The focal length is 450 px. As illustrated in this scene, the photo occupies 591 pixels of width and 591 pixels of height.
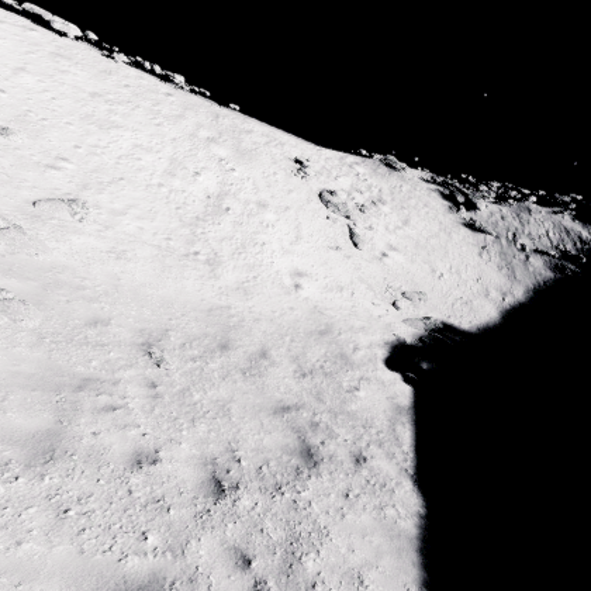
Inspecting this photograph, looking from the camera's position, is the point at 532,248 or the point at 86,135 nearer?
the point at 86,135

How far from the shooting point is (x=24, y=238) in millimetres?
11519

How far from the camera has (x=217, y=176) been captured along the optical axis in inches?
927

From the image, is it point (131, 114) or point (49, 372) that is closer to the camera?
point (49, 372)

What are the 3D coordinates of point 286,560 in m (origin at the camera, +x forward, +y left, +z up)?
(5.59, 0.08, -3.22)

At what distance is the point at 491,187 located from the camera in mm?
39663

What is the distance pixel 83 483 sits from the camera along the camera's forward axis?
5.75 meters

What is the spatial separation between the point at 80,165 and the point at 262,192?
9626mm

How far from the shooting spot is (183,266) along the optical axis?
15346 millimetres

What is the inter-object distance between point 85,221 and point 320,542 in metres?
12.1

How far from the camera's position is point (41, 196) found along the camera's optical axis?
1433 centimetres

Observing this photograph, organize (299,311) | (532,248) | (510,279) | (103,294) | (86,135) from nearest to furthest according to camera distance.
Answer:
(103,294), (299,311), (86,135), (510,279), (532,248)

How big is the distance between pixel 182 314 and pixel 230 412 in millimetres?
4146

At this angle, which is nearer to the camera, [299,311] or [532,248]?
[299,311]

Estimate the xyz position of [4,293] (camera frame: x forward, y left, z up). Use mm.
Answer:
(9298, 5421, 55)

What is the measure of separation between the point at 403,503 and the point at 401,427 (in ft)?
10.9

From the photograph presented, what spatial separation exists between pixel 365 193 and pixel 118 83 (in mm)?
16215

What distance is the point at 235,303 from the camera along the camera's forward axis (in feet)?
47.9

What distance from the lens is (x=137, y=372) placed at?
911 cm

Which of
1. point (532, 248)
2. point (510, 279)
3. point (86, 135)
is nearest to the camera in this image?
point (86, 135)

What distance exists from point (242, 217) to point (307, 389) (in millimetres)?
12140

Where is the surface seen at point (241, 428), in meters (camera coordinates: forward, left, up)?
(8.49, 0.94, -2.43)

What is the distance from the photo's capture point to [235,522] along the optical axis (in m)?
6.04
